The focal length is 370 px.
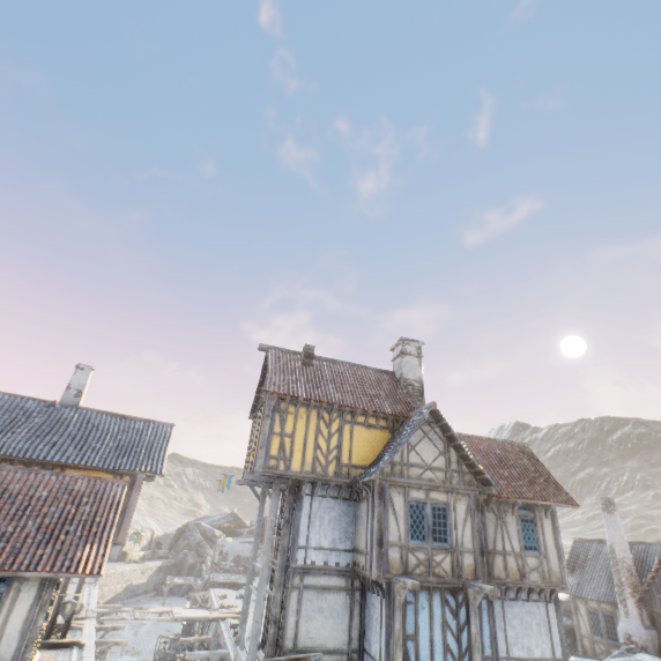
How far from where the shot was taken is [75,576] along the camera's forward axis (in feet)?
39.1

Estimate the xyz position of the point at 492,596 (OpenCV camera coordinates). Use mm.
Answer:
(6280, 10435, 14045)

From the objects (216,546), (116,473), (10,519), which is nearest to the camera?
(10,519)

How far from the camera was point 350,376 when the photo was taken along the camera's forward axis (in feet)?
59.6

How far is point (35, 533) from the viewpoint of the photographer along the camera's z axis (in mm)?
12469

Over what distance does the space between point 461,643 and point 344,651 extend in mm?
3975

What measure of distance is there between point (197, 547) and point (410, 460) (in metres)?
47.8

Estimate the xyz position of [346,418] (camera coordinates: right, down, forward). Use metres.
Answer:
(0.69, 3.96, 15.80)

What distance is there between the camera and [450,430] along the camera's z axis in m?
14.3

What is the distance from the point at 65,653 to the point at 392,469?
1526cm

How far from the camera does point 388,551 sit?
12330 mm

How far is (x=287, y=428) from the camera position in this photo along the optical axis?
14805mm

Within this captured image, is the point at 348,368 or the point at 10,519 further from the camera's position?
the point at 348,368

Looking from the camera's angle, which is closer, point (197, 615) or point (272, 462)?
point (272, 462)

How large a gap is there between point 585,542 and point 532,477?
42.2ft

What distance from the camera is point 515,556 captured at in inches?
566

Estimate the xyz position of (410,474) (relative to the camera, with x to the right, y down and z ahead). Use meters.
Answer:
(3.02, 5.53, 13.72)

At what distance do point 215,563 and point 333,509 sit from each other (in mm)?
36047

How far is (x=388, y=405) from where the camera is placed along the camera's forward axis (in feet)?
54.9

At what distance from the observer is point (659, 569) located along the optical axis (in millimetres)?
17713

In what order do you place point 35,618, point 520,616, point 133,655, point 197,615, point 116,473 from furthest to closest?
1. point 133,655
2. point 197,615
3. point 116,473
4. point 520,616
5. point 35,618

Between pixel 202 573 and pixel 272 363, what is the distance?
37701 mm
